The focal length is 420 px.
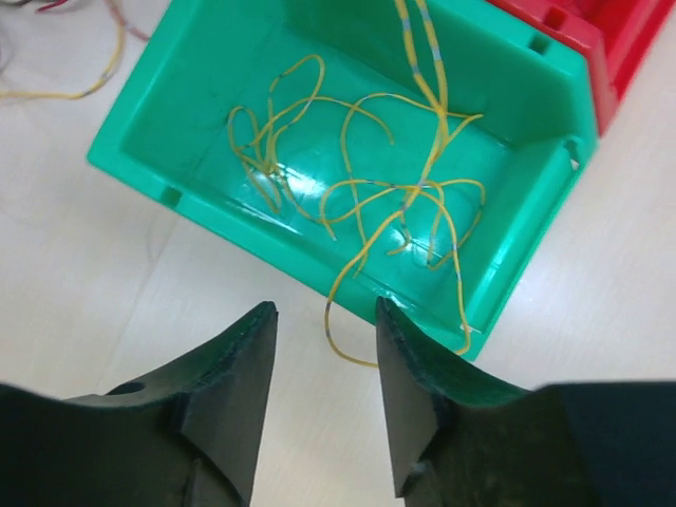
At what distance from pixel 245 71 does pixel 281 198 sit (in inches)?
2.66

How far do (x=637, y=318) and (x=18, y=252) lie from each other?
347 mm

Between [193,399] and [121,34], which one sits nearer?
[193,399]

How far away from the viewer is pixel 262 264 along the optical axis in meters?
0.230

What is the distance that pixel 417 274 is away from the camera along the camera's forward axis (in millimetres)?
228

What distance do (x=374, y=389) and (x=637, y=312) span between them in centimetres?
15.2

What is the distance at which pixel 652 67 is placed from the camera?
22.3 cm

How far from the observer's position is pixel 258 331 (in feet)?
0.365

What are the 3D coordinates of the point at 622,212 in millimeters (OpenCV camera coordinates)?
(155, -24, 227)

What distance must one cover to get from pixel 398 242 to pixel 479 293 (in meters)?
0.056

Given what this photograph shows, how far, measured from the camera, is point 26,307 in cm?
23.2

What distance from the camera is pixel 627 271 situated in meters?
0.228

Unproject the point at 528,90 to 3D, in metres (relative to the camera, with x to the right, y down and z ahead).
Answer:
(0.079, -0.069, 0.173)

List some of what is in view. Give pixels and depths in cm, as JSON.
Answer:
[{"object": "green bin", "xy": [212, 63], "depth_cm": 18.0}]

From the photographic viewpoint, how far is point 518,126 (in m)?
0.204

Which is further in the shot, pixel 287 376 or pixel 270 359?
pixel 287 376

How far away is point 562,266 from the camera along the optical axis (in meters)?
0.229

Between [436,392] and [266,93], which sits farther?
[266,93]
